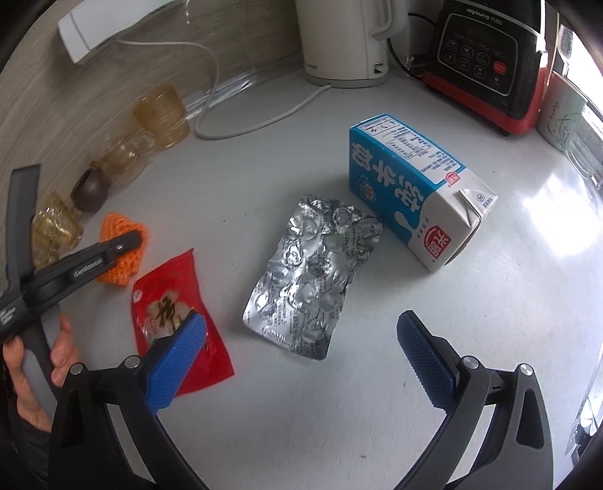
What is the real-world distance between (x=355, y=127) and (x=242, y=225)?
12.4cm

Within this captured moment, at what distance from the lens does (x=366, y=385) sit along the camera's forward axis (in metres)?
0.13

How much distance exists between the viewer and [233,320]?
161mm

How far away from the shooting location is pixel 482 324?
12.5cm

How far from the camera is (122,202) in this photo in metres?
0.27

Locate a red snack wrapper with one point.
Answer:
(177, 320)

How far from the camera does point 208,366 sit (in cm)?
14.4

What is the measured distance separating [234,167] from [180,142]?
150mm

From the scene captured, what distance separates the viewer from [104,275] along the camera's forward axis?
17.0cm

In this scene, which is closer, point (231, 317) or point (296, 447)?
point (296, 447)

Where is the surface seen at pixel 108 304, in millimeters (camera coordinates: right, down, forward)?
(-215, 63, 188)

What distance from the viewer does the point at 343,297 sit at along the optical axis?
0.14 meters

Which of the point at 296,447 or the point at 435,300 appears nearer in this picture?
the point at 296,447

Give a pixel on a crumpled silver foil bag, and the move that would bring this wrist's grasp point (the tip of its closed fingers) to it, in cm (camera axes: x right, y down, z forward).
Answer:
(313, 275), offset (0.8, -1.6, 3.7)

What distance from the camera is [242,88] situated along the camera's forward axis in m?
0.35

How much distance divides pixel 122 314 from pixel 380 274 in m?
0.25

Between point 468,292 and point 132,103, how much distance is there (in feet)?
1.63

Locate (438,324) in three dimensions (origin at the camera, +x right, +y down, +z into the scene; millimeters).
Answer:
(95, 53, 134)

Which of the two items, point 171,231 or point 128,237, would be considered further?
point 171,231
